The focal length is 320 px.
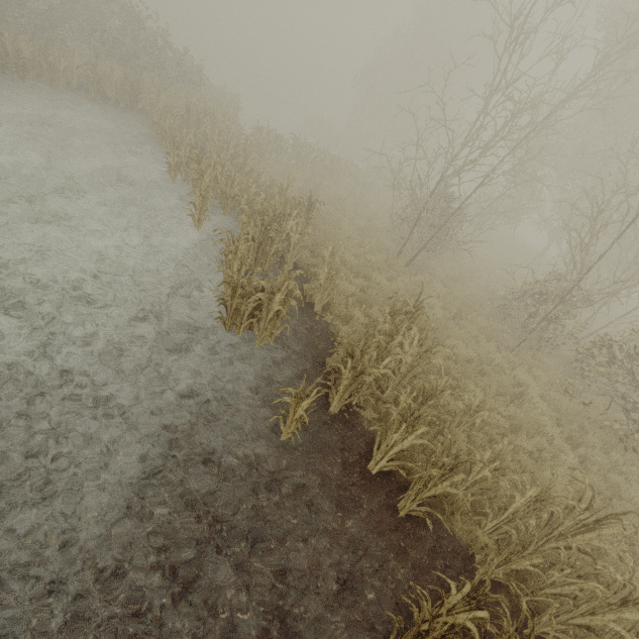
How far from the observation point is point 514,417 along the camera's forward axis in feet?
26.0

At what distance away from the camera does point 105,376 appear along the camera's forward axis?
17.0 feet

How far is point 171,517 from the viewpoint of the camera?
3.97 meters

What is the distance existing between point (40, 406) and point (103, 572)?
243 cm

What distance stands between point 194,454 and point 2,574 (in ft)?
6.76

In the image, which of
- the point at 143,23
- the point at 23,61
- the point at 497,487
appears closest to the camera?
the point at 497,487

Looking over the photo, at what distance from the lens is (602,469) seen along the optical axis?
7405 millimetres

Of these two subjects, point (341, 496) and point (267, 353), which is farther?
point (267, 353)

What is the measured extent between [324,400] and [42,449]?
4.24 metres

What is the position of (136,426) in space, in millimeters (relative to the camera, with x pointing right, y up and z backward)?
(-2662, -1560, -4701)

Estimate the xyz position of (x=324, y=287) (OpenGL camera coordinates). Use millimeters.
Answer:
(133, 829, -8293)

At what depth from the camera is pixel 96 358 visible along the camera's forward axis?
5364 mm

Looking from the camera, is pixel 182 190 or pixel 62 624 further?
pixel 182 190

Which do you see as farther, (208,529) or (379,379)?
(379,379)

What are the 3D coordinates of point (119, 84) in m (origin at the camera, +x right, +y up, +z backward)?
(-10.96, 12.91, -17.78)

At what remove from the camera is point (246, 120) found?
31.9 m

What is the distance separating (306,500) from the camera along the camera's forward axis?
4675 mm

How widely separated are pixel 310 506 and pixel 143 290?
5589mm

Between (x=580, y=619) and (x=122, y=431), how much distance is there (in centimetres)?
624

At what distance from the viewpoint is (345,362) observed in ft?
19.0

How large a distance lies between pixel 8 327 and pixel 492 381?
10.2 meters

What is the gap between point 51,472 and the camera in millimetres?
3914

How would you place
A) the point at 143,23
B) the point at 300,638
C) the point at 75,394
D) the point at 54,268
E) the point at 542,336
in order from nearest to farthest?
the point at 300,638 → the point at 75,394 → the point at 54,268 → the point at 542,336 → the point at 143,23
